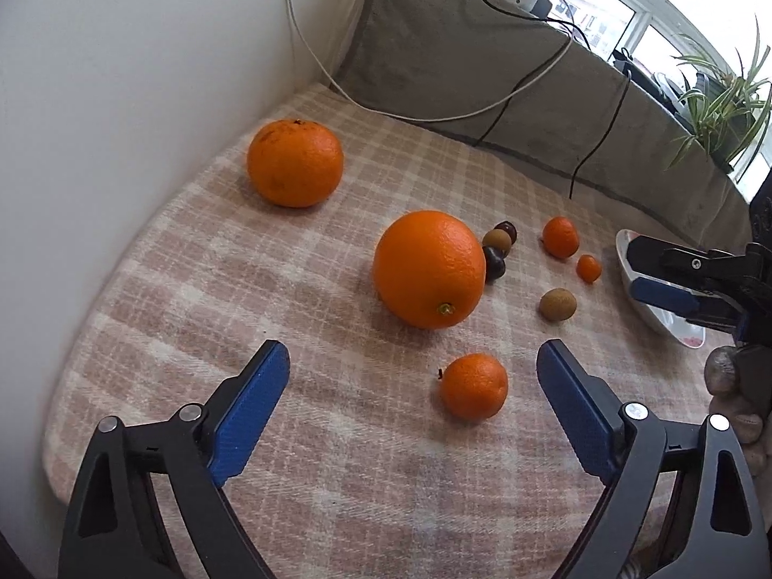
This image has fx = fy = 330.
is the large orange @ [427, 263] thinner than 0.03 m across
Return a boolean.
false
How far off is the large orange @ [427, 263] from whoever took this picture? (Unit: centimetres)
16.4
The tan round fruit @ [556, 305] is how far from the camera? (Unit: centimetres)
23.8
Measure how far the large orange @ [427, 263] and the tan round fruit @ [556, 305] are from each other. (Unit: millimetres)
133
